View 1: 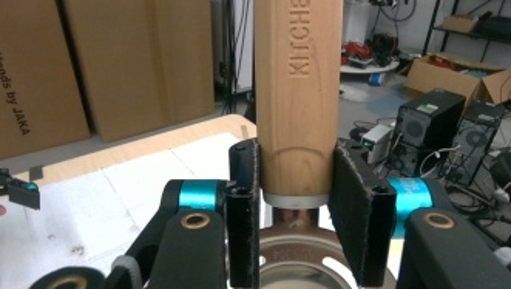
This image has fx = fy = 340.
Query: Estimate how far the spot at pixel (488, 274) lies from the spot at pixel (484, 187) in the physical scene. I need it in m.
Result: 1.8 m
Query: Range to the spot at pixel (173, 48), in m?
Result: 2.0 m
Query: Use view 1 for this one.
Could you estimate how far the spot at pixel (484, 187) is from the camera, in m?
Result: 1.6 m
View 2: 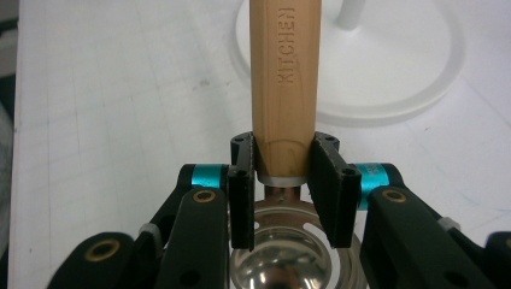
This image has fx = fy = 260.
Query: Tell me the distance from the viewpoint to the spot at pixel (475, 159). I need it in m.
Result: 0.2 m
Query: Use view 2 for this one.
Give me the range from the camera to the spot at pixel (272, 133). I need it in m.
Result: 0.1 m
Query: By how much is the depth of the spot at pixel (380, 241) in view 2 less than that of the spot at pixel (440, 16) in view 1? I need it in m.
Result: 2.7 m
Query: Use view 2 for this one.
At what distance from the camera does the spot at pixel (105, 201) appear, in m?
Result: 0.2 m
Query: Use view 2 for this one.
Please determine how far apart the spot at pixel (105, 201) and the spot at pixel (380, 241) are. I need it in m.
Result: 0.2 m
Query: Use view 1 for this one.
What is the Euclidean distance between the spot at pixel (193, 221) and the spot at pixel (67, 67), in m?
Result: 2.0 m
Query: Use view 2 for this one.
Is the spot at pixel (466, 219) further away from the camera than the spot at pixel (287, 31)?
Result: yes
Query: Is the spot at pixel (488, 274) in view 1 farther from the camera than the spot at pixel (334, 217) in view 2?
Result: no
